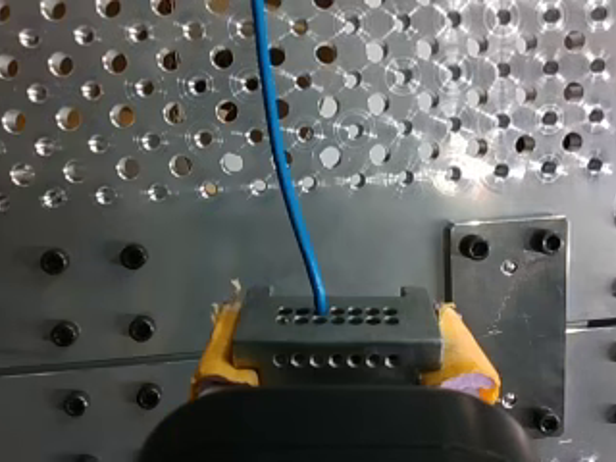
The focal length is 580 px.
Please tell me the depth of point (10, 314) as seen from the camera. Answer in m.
About 0.238 metres.
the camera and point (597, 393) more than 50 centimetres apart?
No.
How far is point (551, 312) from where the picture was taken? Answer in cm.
About 24.6 centimetres.
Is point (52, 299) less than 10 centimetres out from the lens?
No.
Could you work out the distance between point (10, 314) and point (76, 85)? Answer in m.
About 0.095 metres.
